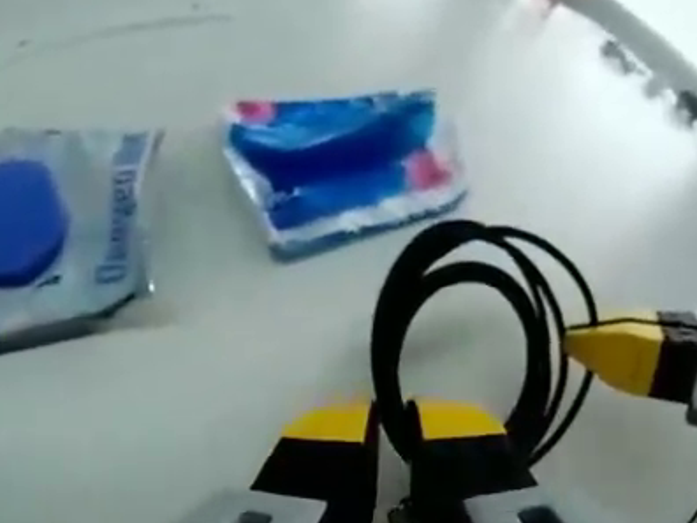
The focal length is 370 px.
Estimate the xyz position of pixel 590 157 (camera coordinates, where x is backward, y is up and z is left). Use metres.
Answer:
(-0.323, 0.107, -0.253)

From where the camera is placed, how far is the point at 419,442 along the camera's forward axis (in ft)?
0.283

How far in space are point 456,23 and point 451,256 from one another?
41.2 cm

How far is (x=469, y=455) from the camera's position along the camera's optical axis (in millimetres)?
78

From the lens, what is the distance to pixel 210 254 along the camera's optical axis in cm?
17.0

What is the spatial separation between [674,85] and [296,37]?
2.082 m

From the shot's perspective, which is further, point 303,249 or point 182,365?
point 303,249

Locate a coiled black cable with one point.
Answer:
(469,319)

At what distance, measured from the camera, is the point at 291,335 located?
6.27 inches

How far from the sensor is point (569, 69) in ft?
1.590

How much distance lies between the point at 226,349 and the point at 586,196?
0.307m

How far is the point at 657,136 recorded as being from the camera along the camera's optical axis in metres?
0.478

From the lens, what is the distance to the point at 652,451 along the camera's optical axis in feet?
0.524

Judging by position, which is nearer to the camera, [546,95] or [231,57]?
[231,57]

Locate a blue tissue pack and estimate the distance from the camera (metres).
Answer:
(342, 166), 0.205 metres

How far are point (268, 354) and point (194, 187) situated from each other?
9.8 centimetres

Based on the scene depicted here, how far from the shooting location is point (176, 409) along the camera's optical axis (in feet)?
0.427

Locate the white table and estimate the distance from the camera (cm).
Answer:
(132, 391), 12.8 cm

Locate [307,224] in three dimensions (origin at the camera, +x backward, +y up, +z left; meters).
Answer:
(-0.185, 0.018, 0.021)

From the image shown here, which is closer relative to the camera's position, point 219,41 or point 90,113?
point 90,113
